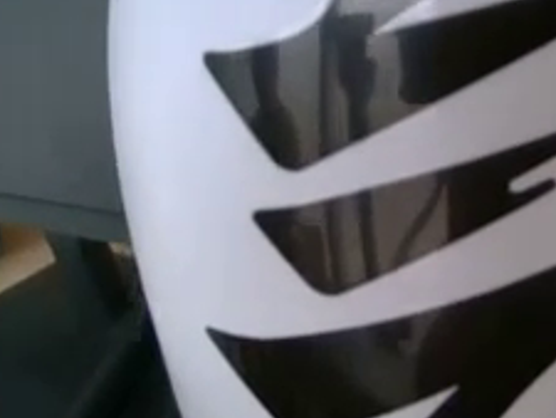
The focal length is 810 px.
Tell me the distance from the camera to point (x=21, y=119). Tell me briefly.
Somewhere near 471mm.
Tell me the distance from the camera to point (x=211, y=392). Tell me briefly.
Somewhere near 73mm.
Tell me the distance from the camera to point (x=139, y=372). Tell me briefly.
Somewhere near 95mm.
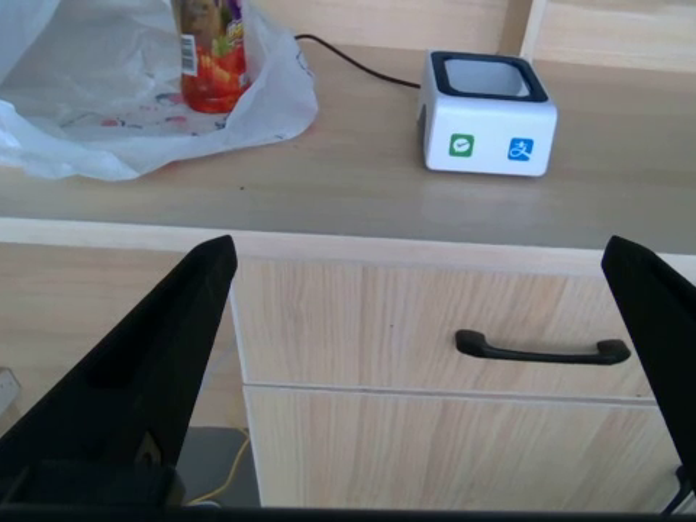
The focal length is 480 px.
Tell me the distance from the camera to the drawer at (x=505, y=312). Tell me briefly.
Somewhere near 336mm.
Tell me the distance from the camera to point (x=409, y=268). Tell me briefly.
Somewhere near 319mm.
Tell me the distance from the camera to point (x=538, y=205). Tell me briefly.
Somewhere near 344mm.
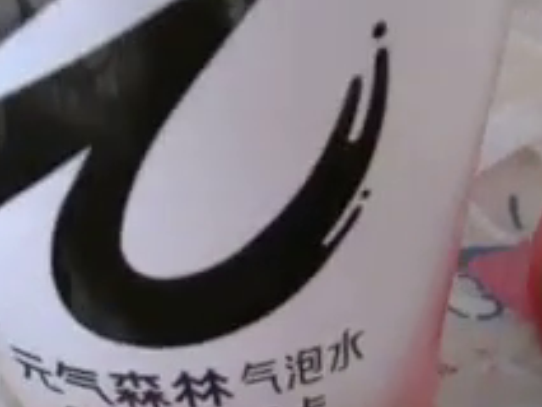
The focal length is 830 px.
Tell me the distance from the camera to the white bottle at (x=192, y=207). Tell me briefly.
Somewhere near 59mm.
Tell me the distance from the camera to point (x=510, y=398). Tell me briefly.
Somewhere near 202mm.
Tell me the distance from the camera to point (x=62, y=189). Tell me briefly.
Somewhere near 58mm.
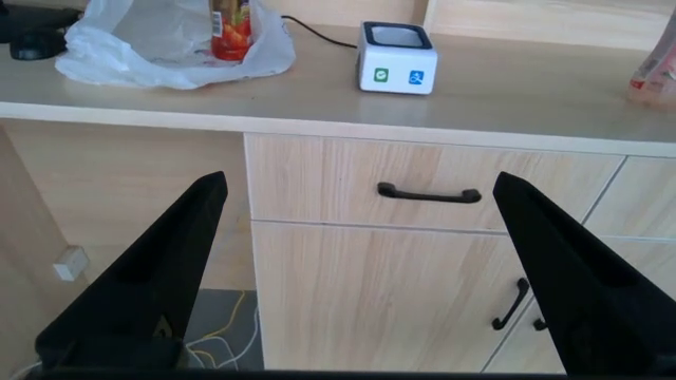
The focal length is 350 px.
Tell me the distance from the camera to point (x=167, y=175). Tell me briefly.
Somewhere near 1005mm.
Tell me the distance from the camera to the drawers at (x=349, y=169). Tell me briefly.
Somewhere near 428mm.
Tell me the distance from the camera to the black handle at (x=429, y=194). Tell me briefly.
Somewhere near 437mm.
